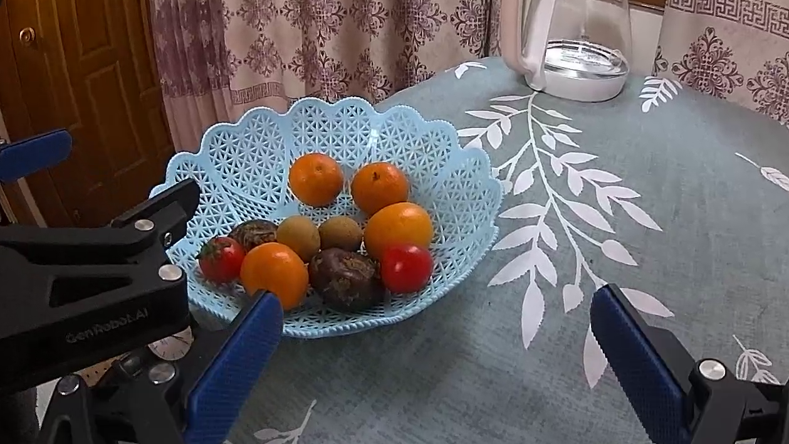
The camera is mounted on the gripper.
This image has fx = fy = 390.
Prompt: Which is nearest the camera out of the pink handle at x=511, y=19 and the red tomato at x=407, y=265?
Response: red tomato

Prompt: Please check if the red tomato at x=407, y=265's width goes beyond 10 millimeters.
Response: Yes

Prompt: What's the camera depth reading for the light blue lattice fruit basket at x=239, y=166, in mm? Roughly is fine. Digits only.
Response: 265

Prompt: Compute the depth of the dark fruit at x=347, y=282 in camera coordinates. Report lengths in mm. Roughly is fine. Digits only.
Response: 190

